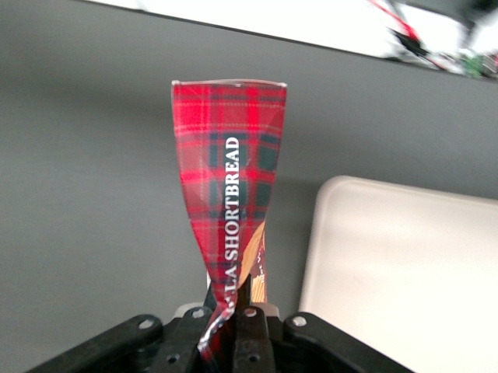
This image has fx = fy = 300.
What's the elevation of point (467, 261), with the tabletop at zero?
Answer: Its height is 0.000 metres.
